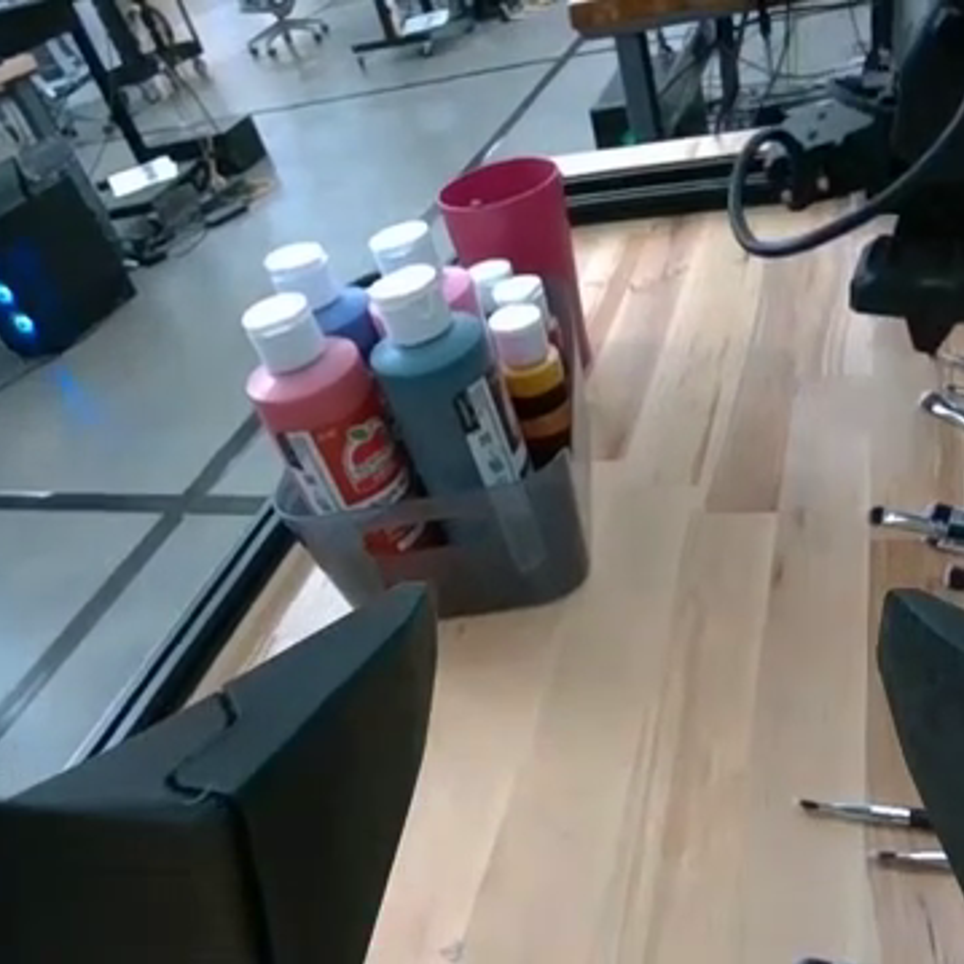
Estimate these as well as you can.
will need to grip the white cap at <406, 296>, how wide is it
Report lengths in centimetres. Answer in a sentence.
To fit around the white cap at <406, 296>, the fingers should spread 2.5cm.

